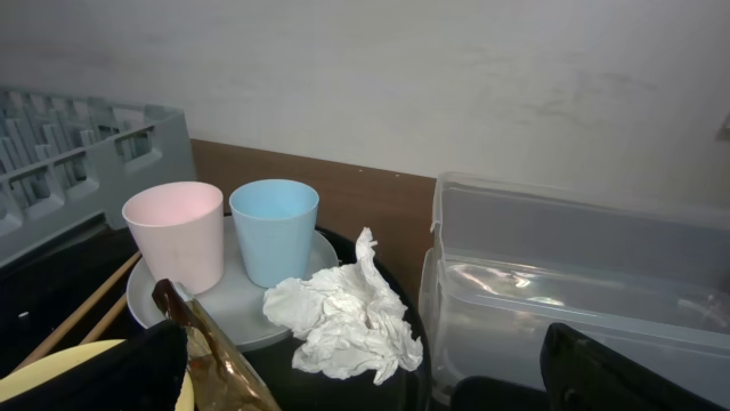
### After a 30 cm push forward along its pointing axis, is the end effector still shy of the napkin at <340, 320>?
no

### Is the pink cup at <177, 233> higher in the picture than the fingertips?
yes

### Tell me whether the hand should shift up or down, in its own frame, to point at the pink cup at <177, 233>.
down

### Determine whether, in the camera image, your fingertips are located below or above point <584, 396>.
above

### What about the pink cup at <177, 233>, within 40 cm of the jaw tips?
yes

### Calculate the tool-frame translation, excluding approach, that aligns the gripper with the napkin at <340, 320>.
left by 1.8 cm, down by 13.1 cm

